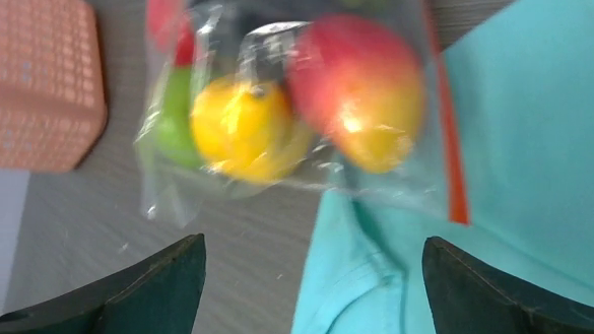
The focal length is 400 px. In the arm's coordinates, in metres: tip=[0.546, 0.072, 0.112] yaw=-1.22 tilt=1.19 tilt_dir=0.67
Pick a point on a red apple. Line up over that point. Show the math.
Red apple: pixel (356, 81)
Where the gripper would land: (414, 253)
Offset right in the picture ≈ 0.007 m, ignoring height (the point only appears left of the landing spot because of the viewpoint)
Offset up in the picture ≈ 0.073 m
Picture right, in the arm's axes = (cos(yaw), sin(yaw)) = (cos(-1.22), sin(-1.22)) = (0.344, -0.939)
Picture up, in the arm's axes = (-sin(yaw), cos(yaw)) = (0.939, 0.344)
Move = offset right × picture right + offset up × picture up = 0.007 × (0.344, -0.939) + 0.073 × (0.939, 0.344) = (0.071, 0.019) m
Goal = tip + move = (0.546, 0.072) + (0.071, 0.019) = (0.617, 0.091) m
Length of the move = √(0.071² + 0.019²) = 0.073 m
Lined up to begin with (within 0.02 m)? 0.073 ≥ 0.02, so no
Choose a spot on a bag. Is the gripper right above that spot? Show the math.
Bag: pixel (298, 71)
Where the gripper would land: (414, 253)
Offset right in the picture ≈ -0.026 m
Offset up in the picture ≈ 0.088 m
Picture right, in the arm's axes = (cos(yaw), sin(yaw)) = (cos(-1.22), sin(-1.22)) = (0.344, -0.939)
Picture up, in the arm's axes = (-sin(yaw), cos(yaw)) = (0.939, 0.344)
Move = offset right × picture right + offset up × picture up = -0.026 × (0.344, -0.939) + 0.088 × (0.939, 0.344) = (0.074, 0.055) m
Goal = tip + move = (0.546, 0.072) + (0.074, 0.055) = (0.620, 0.127) m
Length of the move = √(0.074² + 0.055²) = 0.092 m
Lined up (within 0.02 m)? 0.092 ≥ 0.02, so no
